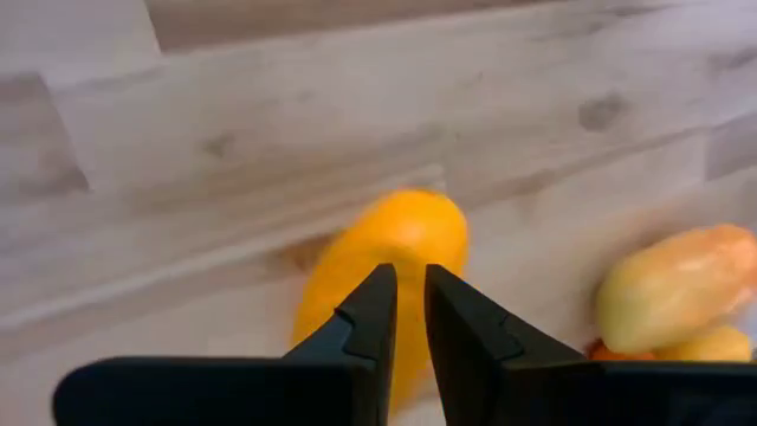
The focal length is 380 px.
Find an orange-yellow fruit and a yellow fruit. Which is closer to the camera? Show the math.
Orange-yellow fruit: at (722, 343), depth ≈ 25.4 cm
Yellow fruit: at (679, 283), depth ≈ 22.2 cm
Compare the depths: 22.2 < 25.4
Closer: yellow fruit
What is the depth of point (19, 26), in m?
0.131
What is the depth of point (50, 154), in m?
0.141
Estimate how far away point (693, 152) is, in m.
0.262
